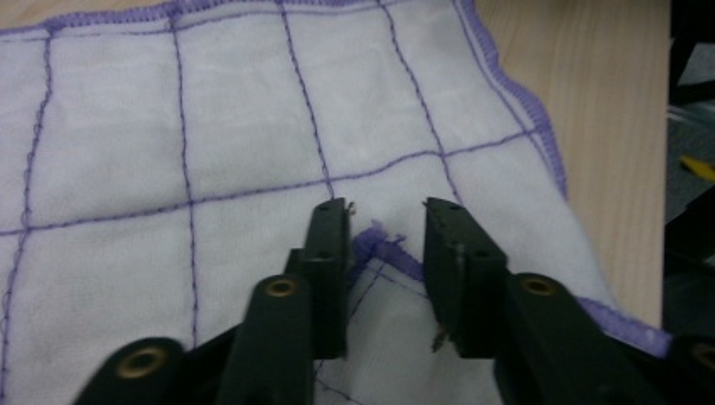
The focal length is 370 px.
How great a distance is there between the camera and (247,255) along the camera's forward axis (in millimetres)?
99

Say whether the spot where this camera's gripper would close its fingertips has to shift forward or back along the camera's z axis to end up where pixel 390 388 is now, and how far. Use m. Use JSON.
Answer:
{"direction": "back", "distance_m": 0.026}

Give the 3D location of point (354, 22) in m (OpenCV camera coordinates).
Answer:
(-0.001, -0.084, 0.171)

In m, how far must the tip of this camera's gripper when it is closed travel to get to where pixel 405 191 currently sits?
0.013

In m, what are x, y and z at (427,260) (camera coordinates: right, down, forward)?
(0.017, 0.014, 0.092)

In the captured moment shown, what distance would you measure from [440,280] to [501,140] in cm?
8.5

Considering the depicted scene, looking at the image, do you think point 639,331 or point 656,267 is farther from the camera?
point 656,267

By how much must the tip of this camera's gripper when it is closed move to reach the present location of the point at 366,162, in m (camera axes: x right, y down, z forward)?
(-0.006, -0.021, 0.012)

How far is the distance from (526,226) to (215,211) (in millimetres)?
101

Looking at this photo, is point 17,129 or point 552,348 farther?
point 17,129

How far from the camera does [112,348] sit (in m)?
0.100

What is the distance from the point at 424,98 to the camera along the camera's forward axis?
0.495ft

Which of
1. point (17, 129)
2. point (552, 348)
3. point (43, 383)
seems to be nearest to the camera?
point (552, 348)

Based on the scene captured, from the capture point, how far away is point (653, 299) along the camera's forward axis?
0.125 metres

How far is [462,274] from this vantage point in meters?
0.072

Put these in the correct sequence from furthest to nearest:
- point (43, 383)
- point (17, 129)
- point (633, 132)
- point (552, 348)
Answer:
point (633, 132) > point (17, 129) > point (43, 383) > point (552, 348)

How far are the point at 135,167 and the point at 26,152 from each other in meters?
0.037

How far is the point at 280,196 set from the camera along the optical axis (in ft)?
0.395

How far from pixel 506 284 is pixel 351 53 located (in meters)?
0.128

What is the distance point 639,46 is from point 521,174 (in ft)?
0.406

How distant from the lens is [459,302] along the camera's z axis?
7.2 cm

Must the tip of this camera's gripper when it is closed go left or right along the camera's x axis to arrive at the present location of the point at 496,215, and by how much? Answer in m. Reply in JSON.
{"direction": "right", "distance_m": 0.035}

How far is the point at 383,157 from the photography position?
12.7 cm

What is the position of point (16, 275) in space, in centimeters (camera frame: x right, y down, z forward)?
(-9.9, 2.1, 10.6)

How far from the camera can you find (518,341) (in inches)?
2.40

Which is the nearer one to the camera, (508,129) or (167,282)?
(167,282)

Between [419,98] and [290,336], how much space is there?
119mm
